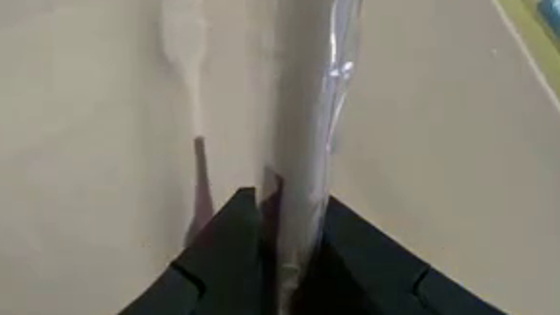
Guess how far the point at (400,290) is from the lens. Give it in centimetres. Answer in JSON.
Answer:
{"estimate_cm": 7.2}
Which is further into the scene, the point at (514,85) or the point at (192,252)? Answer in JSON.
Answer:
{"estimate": "point at (514,85)"}
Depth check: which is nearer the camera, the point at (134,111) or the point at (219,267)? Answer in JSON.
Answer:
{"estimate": "point at (219,267)"}
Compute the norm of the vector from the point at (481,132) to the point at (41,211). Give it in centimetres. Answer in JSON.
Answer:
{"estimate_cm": 11.8}
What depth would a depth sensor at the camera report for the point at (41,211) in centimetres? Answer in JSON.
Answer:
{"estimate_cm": 16.4}
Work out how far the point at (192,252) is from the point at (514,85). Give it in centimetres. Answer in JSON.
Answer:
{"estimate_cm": 10.7}
